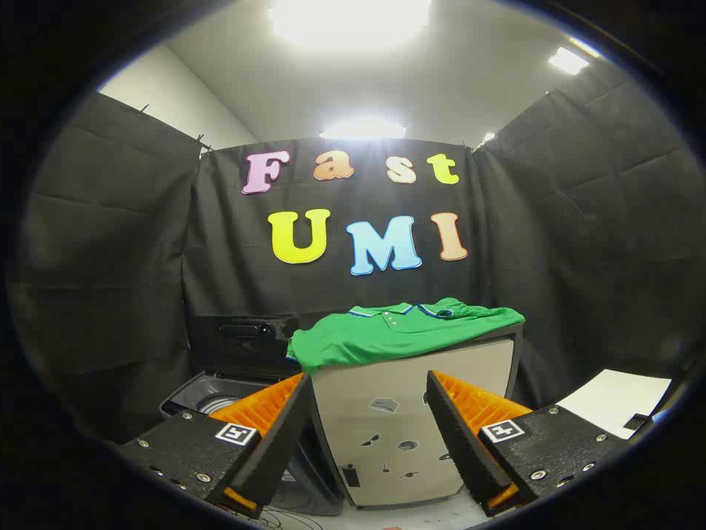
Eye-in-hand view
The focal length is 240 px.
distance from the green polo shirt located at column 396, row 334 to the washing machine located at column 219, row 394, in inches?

24.9 in

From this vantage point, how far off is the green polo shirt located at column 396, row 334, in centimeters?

37.5 cm

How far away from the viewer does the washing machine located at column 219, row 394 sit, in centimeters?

56.9 cm

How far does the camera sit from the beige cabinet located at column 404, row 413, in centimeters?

35.9 cm

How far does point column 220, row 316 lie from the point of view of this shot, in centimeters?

63.0 cm

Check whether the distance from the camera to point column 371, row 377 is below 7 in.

no

